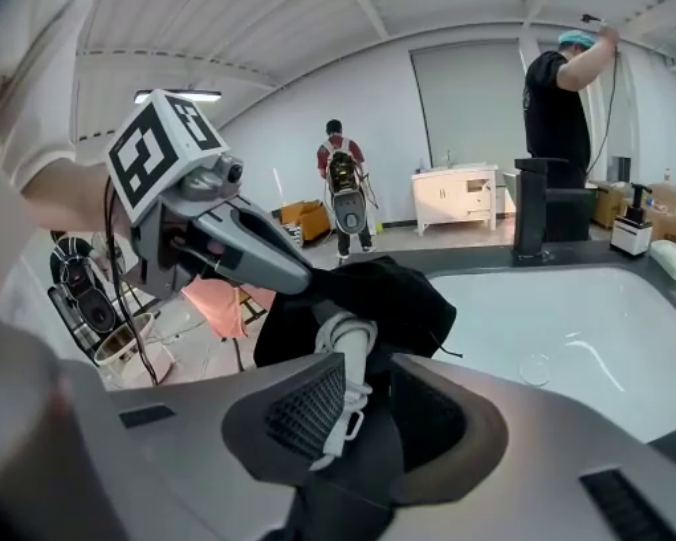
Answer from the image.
**Question:** How much further from the camera does pixel 196,312 appear to be than pixel 279,236?
**Answer:** Around 2.11 m deeper.

**Question:** How far off is pixel 507,206 from whoever took this picture?
**Answer:** 2.02 m.

**Question:** distance from camera to pixel 310,157?
**Answer:** 3.06 m from the camera.

